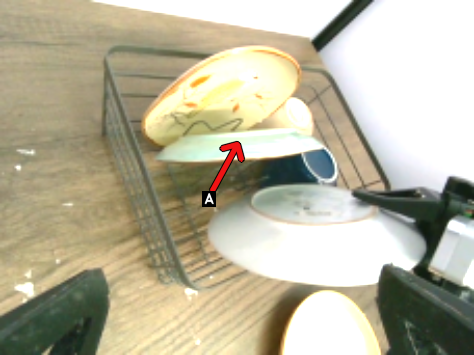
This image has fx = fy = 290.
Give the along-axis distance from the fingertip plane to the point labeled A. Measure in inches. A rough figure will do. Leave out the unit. 7
